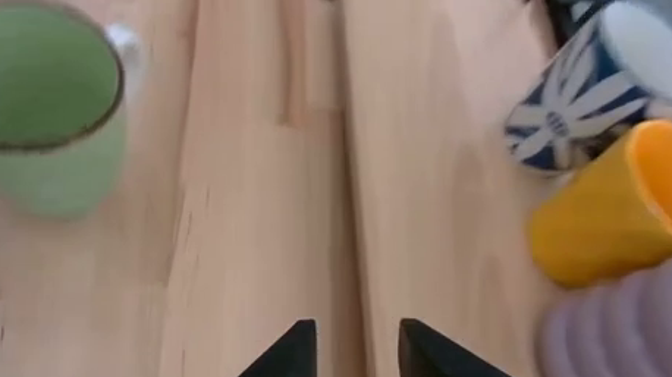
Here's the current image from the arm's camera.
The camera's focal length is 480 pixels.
With 12 o'clock as straight ahead, which is closer to the direction of the white patterned mug seen at x=625, y=77 for a viewer at the camera looking where it looks: 9 o'clock or 3 o'clock?
3 o'clock
If the photo were rotated 90 degrees clockwise, would the green mug seen at x=22, y=75 appear above or below the white patterned mug seen at x=625, y=77?
above
